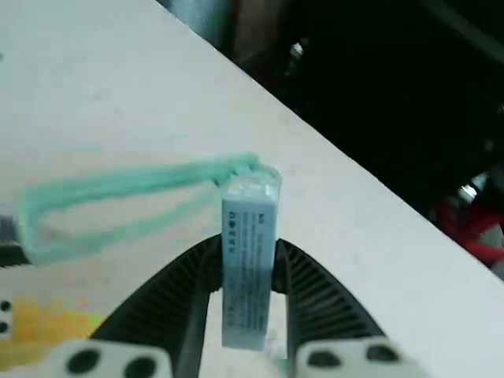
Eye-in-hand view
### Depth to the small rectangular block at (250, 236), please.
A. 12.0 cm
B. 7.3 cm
A.

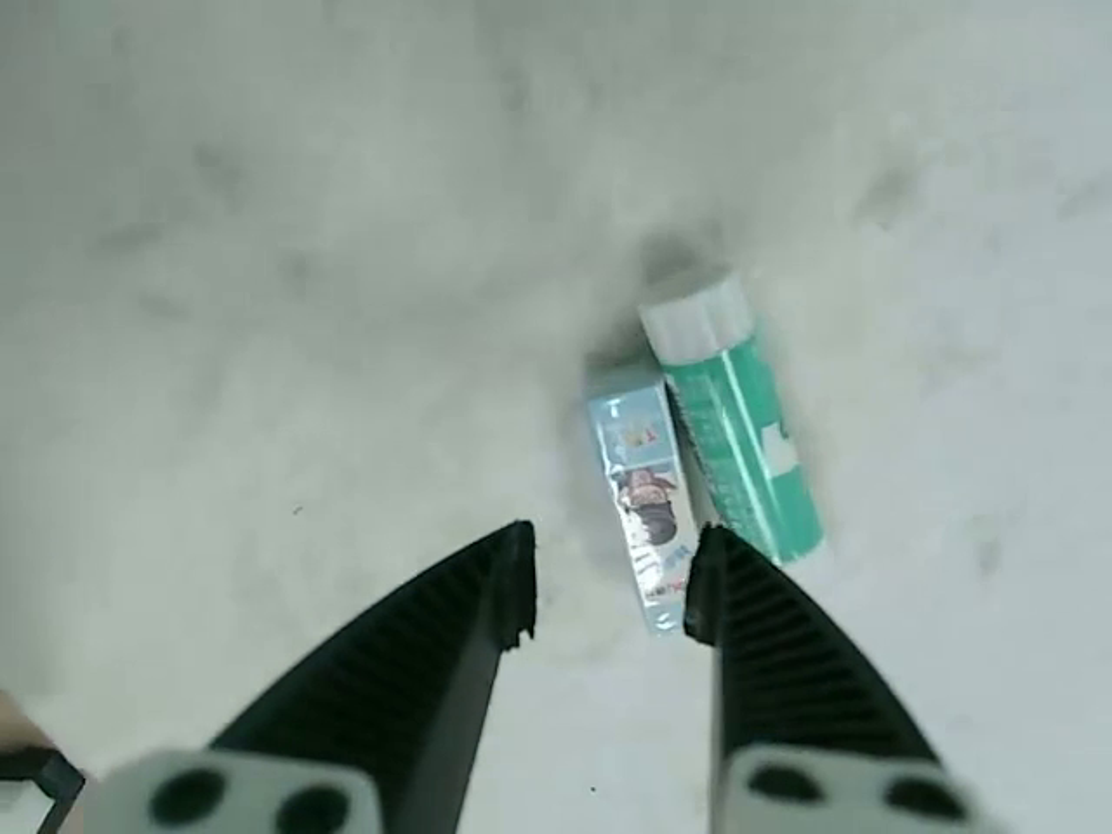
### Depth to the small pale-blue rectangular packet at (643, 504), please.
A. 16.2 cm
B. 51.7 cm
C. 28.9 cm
A.

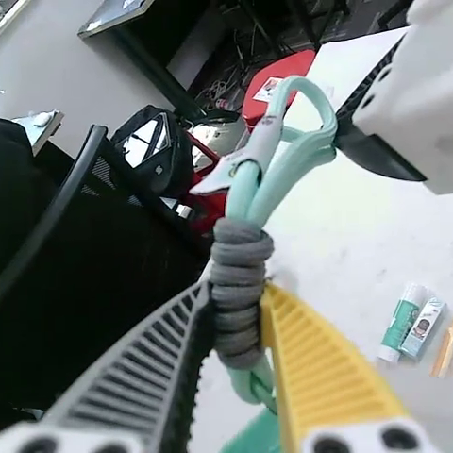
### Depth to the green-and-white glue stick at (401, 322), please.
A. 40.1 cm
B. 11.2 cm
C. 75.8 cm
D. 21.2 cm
A.

